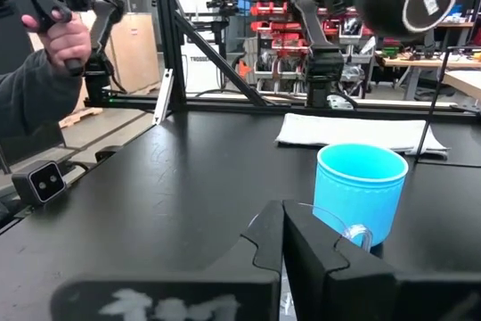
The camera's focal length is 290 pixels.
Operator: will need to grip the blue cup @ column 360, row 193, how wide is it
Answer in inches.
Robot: 3.2
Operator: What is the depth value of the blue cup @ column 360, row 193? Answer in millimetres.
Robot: 261
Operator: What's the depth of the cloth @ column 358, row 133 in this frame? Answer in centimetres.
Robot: 58.0
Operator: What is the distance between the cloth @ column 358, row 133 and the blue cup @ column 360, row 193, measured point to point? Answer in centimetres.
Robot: 35.0
